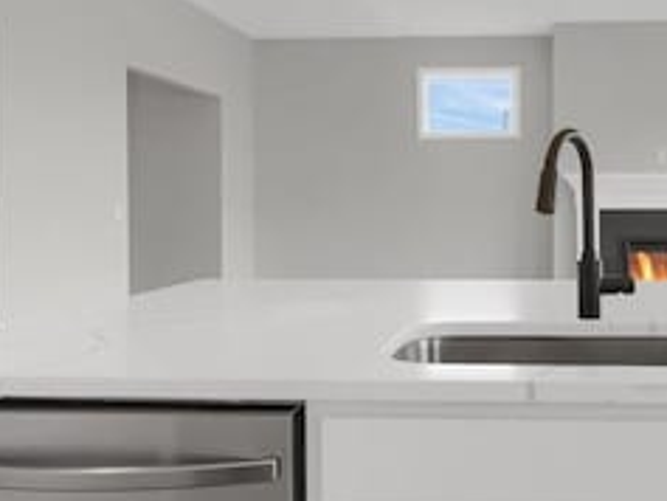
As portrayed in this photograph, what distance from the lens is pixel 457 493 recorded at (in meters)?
1.11

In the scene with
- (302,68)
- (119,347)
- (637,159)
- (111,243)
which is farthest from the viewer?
(302,68)

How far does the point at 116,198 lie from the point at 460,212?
2930mm

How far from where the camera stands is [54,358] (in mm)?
1314

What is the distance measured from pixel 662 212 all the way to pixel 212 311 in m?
5.02

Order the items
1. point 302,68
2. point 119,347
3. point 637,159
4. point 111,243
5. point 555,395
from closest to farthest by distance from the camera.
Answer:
point 555,395, point 119,347, point 111,243, point 637,159, point 302,68

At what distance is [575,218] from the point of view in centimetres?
615

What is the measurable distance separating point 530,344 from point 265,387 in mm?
700

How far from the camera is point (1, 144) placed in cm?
395

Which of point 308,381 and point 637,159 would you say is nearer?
point 308,381

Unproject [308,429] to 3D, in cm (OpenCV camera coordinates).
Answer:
(-3, 24, 117)

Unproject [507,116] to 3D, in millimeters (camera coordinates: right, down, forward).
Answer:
(1477, -1123, 6731)

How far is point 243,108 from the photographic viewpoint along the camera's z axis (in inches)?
274

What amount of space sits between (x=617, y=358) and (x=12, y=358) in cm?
107

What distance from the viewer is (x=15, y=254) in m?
4.08

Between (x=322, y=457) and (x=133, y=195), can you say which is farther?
(x=133, y=195)

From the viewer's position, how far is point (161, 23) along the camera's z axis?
5.43 meters

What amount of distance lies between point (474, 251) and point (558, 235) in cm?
83

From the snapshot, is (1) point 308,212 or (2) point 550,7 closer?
(2) point 550,7

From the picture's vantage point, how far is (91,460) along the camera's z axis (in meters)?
1.21

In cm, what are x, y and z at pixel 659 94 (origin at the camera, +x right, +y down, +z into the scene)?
(249, -119, 591)

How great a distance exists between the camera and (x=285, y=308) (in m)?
1.80

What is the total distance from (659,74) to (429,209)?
218 cm
